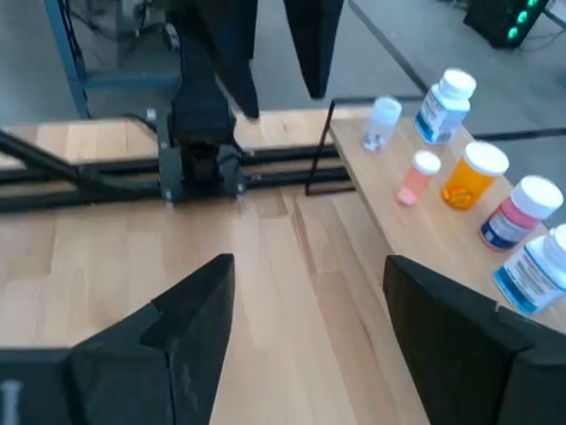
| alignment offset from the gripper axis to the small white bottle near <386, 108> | right 12 cm, up 1 cm |
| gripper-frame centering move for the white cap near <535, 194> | right 23 cm, down 5 cm |
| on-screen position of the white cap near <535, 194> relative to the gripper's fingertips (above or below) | above |
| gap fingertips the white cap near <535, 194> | 34 cm |
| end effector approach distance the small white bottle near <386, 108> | 36 cm |
